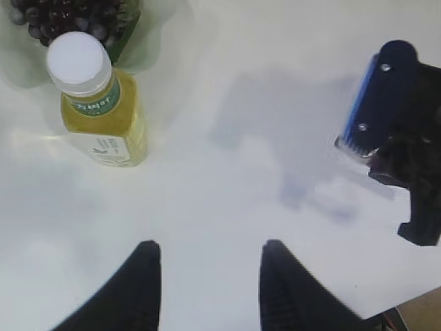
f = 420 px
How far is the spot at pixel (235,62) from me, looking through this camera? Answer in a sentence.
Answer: The distance from the camera to the spot at pixel (235,62) is 506 millimetres.
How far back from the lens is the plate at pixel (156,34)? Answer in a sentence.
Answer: The estimated depth of the plate at pixel (156,34) from the camera is 453 millimetres.
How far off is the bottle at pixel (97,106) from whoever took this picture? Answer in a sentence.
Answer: As far as I can tell, the bottle at pixel (97,106) is 307 millimetres from the camera.
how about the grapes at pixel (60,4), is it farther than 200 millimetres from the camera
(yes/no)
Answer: Yes.
